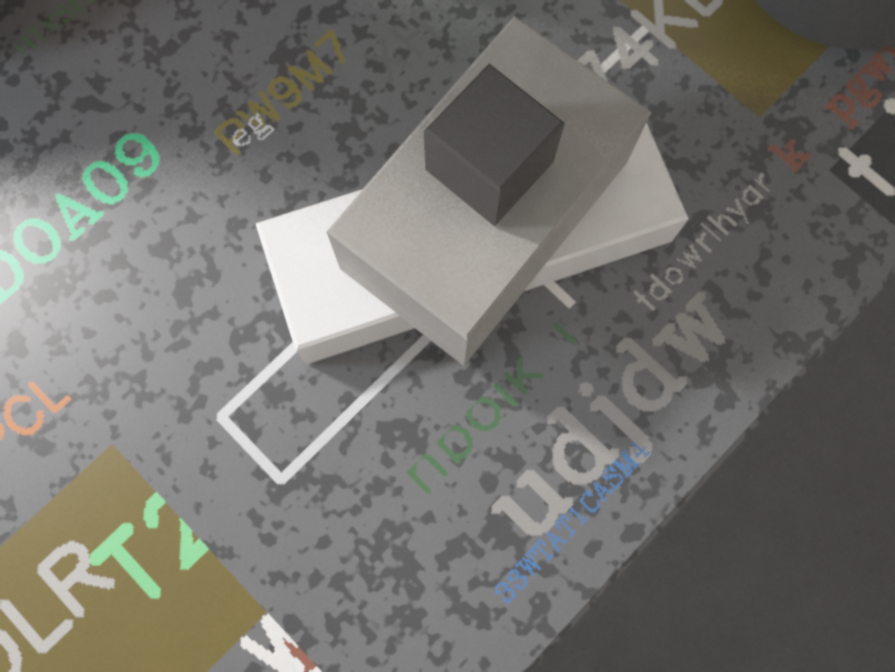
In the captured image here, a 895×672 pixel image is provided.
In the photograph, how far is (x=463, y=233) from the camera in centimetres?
22.5

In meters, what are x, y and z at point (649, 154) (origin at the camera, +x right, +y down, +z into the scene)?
(0.061, -0.055, 0.267)

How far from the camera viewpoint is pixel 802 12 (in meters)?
0.288

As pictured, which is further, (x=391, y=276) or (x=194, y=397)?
(x=194, y=397)

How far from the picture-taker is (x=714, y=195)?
28.8 centimetres

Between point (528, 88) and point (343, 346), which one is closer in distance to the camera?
point (528, 88)

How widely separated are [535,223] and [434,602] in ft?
0.375

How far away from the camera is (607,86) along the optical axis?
0.235 meters

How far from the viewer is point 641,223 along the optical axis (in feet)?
0.860

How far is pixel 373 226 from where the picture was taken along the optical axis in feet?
0.740

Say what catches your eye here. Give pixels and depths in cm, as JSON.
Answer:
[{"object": "block", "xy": [454, 245], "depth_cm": 22.5}]

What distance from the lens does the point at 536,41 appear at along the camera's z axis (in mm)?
238

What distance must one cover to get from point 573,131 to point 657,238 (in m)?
0.057

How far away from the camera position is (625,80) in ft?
0.975

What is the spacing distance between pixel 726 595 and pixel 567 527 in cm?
94.0

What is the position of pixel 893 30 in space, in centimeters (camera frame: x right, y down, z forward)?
(14.5, -9.9, 28.6)

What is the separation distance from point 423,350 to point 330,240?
58mm

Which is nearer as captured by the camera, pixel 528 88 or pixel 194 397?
pixel 528 88
